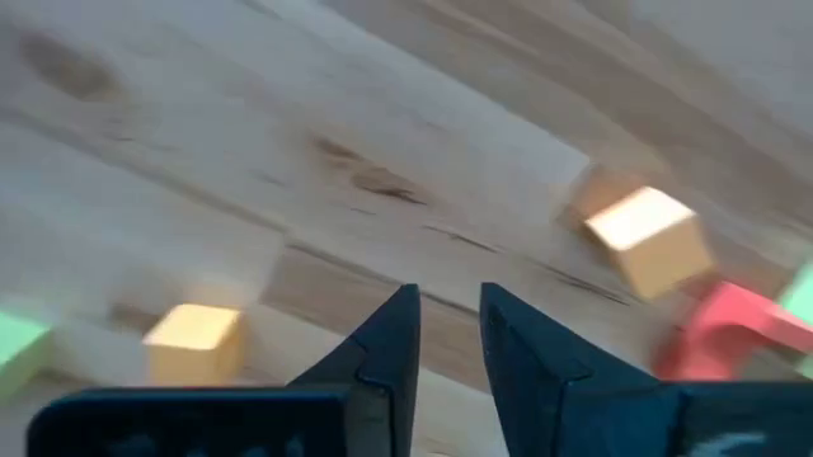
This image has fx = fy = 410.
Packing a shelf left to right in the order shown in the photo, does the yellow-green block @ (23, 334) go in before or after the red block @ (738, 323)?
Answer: Before
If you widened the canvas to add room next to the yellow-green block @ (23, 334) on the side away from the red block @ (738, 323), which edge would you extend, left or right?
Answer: Left
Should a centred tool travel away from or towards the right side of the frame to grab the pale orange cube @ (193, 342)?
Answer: Away from
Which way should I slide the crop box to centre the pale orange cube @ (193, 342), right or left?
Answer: Left
